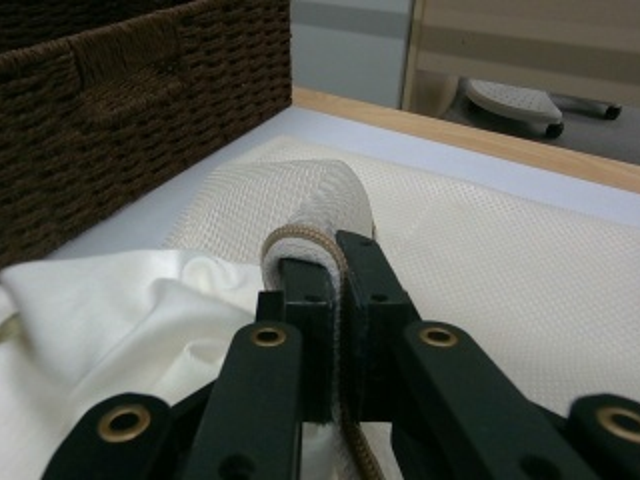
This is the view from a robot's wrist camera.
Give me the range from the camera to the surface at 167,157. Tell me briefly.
The distance from the camera to the surface at 167,157 is 332 millimeters.
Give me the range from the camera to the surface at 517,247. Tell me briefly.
The distance from the camera to the surface at 517,247 is 281 millimeters.
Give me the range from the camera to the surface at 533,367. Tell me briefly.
The distance from the camera to the surface at 533,367 is 211 millimeters.
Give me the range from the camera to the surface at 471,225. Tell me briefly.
The distance from the camera to the surface at 471,225 is 296 millimeters.
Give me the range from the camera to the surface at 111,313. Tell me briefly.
The distance from the camera to the surface at 111,313 is 181 millimeters.
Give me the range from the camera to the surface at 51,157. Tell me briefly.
The distance from the camera to the surface at 51,157 is 254 millimeters.
